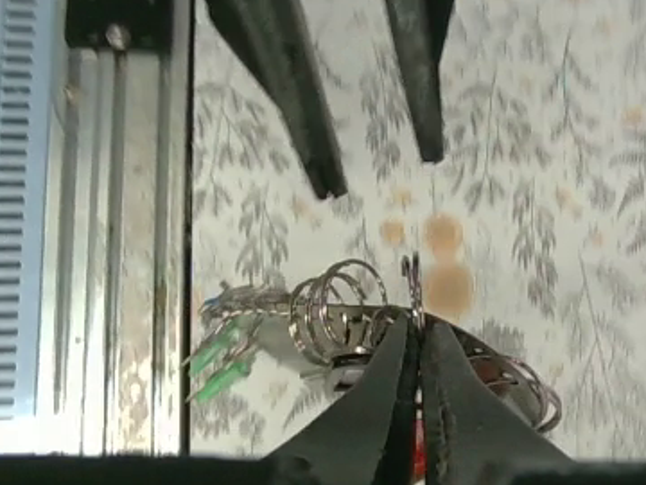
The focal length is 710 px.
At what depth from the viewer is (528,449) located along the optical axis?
0.251ft

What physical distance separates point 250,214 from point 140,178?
0.078 metres

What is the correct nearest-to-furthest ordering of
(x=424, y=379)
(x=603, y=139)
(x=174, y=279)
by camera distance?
(x=424, y=379), (x=174, y=279), (x=603, y=139)

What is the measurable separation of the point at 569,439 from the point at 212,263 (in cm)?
28.7

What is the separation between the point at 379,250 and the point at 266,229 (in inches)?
3.21

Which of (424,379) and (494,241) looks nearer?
(424,379)

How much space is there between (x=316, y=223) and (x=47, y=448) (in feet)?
0.741

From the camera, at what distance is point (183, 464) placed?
36 mm

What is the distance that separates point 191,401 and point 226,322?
0.057m

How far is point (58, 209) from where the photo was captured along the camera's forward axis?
498 mm

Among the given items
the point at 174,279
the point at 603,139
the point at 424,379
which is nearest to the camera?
the point at 424,379

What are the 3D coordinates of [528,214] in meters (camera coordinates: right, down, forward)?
(0.157, -0.021, 0.522)

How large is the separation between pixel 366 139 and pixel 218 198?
11.5 centimetres

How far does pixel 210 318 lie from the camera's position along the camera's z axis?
49.0 centimetres

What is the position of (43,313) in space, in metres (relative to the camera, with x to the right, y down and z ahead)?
(-0.180, 0.046, 0.487)

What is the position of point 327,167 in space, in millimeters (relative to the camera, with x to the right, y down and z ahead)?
(1, -15, 147)

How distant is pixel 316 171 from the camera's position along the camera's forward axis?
0.481 ft

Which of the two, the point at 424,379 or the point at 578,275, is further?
the point at 578,275

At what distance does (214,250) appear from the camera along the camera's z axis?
19.74 inches

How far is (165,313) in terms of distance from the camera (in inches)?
19.40

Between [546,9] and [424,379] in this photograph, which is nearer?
[424,379]

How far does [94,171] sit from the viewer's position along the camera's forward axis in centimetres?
50.3

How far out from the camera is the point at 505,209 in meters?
0.522
